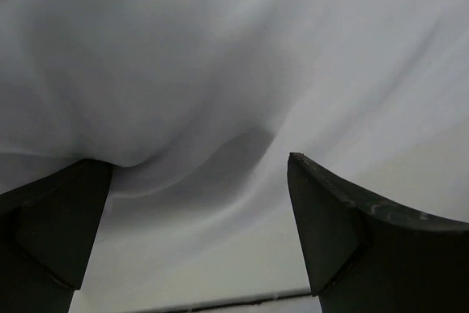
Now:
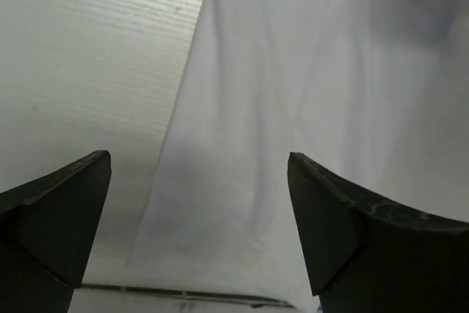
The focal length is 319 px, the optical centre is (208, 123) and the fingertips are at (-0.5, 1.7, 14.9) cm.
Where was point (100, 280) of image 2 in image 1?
[111, 310]
